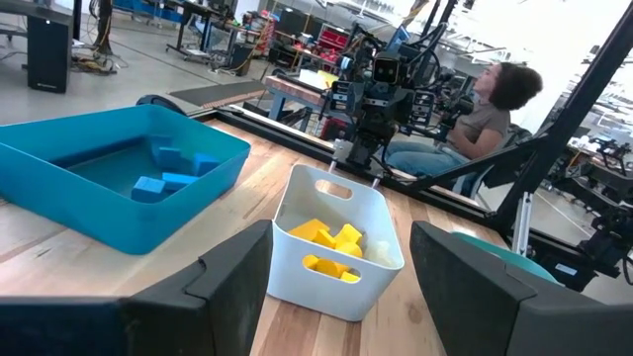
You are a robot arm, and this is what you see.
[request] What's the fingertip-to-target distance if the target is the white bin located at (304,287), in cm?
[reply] It's 22.5 cm.
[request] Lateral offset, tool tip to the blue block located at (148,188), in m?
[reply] My estimate is 0.205 m left.
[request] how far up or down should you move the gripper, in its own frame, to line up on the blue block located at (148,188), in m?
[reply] It's 0.077 m down.
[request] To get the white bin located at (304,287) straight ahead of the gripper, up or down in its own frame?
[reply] It's down in the gripper's frame.
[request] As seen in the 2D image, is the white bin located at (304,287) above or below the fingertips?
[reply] In the 2D image, the white bin located at (304,287) is below the fingertips.
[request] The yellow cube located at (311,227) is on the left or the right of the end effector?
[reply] Left, that's it.
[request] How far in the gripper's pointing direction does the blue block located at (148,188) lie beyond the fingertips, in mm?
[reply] Roughly 243 mm.
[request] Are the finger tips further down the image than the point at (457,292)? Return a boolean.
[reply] False.
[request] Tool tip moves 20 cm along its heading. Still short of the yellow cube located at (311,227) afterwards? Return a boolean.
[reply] True
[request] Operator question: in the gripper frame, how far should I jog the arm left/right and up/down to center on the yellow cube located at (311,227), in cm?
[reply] You'd move 2.2 cm left and 15.4 cm down.
